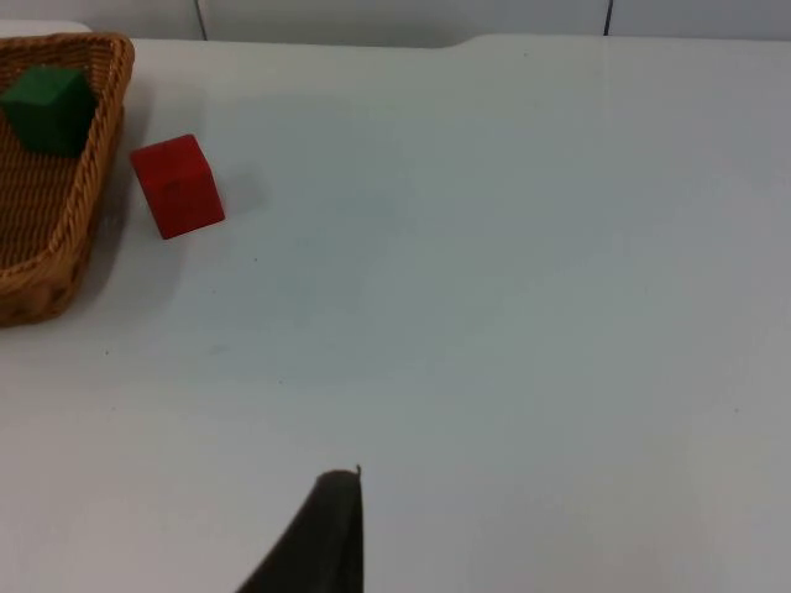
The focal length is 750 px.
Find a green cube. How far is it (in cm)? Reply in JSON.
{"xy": [47, 108], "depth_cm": 57.6}
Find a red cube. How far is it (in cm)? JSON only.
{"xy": [171, 167], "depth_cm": 54.1}
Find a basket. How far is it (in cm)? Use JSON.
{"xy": [51, 194], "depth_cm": 58.7}
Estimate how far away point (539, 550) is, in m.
0.399
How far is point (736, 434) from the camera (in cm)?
43.8
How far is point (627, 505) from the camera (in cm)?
41.3
